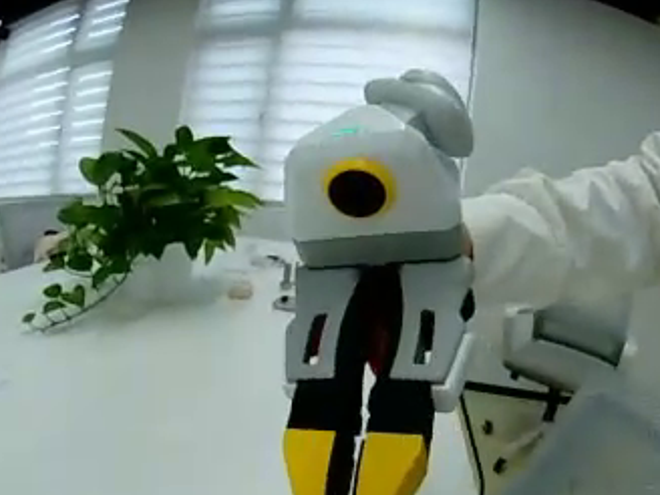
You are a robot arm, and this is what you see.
<question>Find the depth of the point at (111, 143). (in metres)</question>
<answer>2.7 meters</answer>
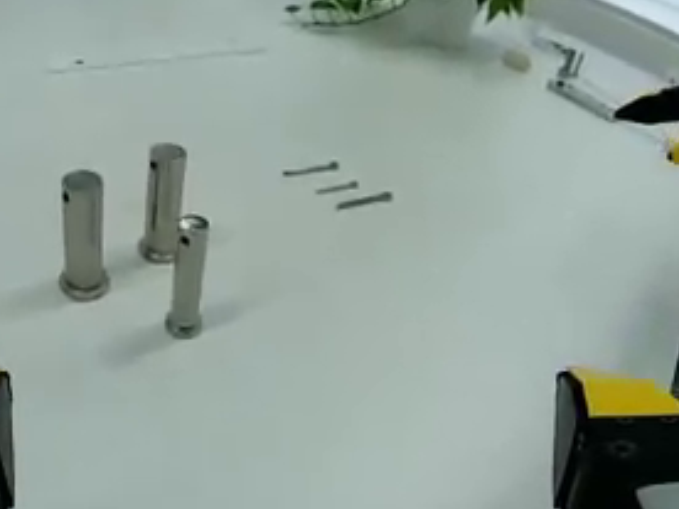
<question>Find the depth of the point at (461, 266). (in metres)</question>
<answer>0.4 meters</answer>
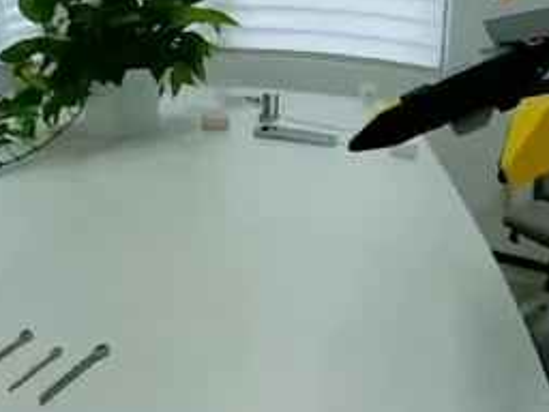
<question>Find the depth of the point at (384, 292). (in metres)</question>
<answer>0.3 meters</answer>
